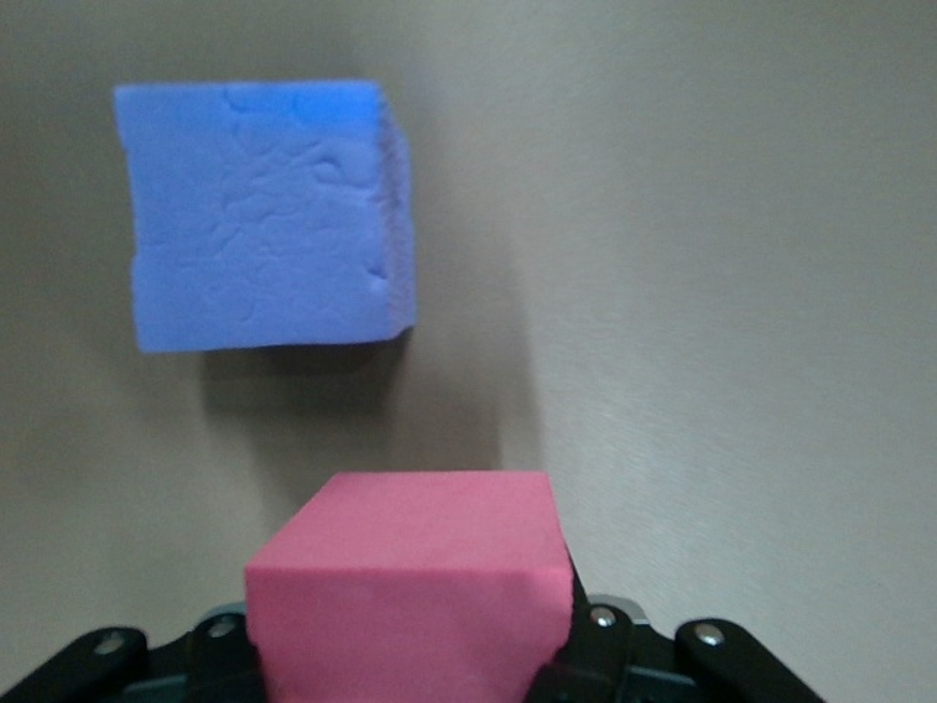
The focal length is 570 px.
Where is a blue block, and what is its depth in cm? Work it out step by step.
Pixel: (271, 186)
Endpoints: (259, 83), (272, 345)
Span in pixels = √((272 - 259)² + (345 - 83)²) = 262 px
Real span ≈ 5.8 cm
Depth = focal length × real span / span in pixels = 570 × 5.8 / 262 = 12.6 cm
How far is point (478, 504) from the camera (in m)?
0.134
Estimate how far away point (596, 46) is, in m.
0.180
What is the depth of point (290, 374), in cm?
19.1
